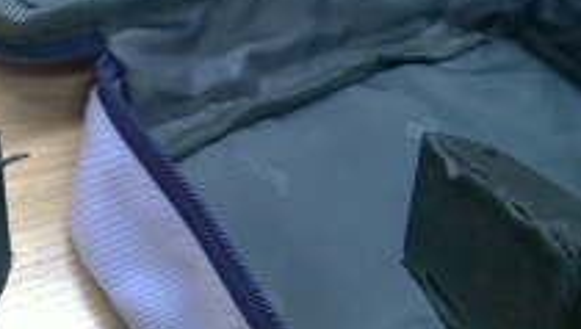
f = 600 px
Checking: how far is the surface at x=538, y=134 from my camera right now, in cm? 23.7
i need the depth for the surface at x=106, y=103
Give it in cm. 14.1
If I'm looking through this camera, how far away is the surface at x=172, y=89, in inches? 6.8
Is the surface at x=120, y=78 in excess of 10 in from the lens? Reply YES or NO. NO
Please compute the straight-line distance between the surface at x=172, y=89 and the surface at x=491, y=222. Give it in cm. 10.6
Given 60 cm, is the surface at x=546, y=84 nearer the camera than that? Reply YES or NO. YES
